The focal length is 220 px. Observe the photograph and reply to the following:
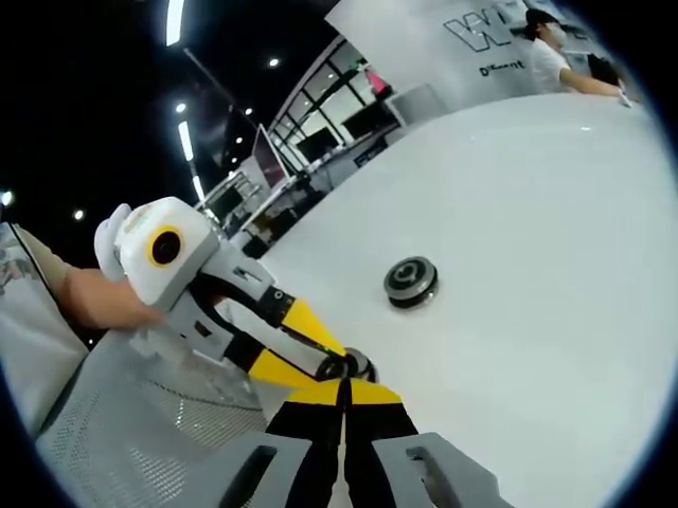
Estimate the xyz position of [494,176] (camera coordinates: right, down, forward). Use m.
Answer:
(0.199, -0.122, 0.224)

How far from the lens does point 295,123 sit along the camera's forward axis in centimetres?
384.2

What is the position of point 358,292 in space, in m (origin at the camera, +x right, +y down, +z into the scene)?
(0.017, 0.023, 0.222)

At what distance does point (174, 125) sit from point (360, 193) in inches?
122.74

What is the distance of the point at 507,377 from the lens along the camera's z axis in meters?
0.08

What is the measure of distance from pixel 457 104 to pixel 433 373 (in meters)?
2.47

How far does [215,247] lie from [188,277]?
0.109ft

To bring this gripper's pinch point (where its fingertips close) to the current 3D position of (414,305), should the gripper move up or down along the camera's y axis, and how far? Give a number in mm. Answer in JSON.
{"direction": "up", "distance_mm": 35}

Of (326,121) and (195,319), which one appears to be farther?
(326,121)

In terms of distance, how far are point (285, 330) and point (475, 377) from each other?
124 millimetres

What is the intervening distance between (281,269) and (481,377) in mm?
383

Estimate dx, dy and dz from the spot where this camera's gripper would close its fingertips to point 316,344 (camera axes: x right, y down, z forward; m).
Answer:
(-0.021, -0.012, 0.017)

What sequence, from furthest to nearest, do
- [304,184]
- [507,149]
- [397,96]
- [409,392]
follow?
[397,96] → [304,184] → [507,149] → [409,392]

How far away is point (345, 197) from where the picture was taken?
55.2cm

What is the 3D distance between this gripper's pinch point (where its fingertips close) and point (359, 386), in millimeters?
34

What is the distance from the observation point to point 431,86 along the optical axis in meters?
1.14

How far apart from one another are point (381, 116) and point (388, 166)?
259.3cm

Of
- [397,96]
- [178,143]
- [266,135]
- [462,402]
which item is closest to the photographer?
[462,402]

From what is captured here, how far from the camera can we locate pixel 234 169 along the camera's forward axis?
4.51 metres

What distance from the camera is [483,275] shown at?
0.14m

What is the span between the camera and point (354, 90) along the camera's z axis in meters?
2.65

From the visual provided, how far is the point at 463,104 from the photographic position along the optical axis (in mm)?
1505

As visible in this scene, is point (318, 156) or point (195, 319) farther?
point (318, 156)

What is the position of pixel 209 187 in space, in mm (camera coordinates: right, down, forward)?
(-2966, -1829, 4162)

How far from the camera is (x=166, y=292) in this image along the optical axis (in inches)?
4.65

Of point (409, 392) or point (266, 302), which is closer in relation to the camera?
point (409, 392)

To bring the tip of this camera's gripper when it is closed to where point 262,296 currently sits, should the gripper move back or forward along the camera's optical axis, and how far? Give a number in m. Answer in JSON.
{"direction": "forward", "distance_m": 0.020}
